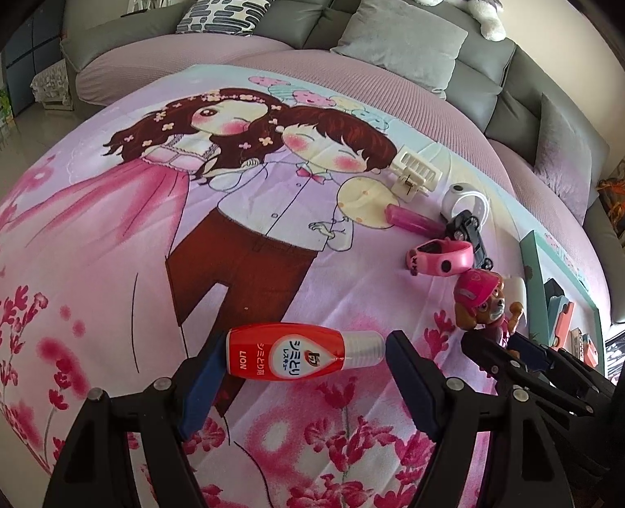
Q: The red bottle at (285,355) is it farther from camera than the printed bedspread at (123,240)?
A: No
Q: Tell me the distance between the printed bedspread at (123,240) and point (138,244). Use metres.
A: 0.013m
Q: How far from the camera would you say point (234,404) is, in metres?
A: 0.106m
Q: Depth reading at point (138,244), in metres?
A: 0.136m
